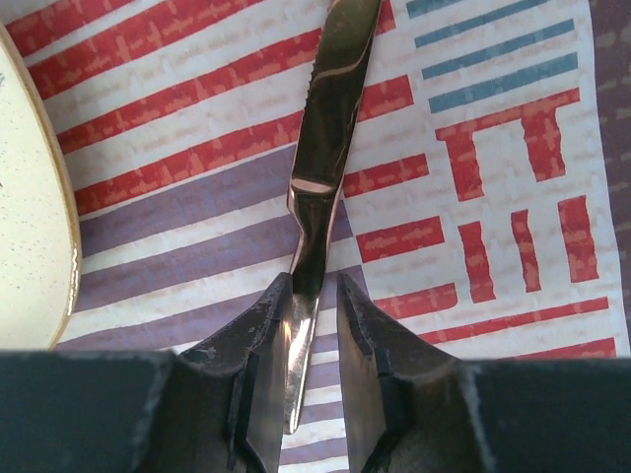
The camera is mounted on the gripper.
What forward advance puts the fingertips level with the knife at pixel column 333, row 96? A rough figure will do. Answer: around 0.04 meters
What's the straight-line gap from fingertip to the plate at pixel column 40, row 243? A rough figure will do. Answer: around 0.11 meters
gripper axis vs the knife: inside 0.04 meters? (yes/no) Answer: no
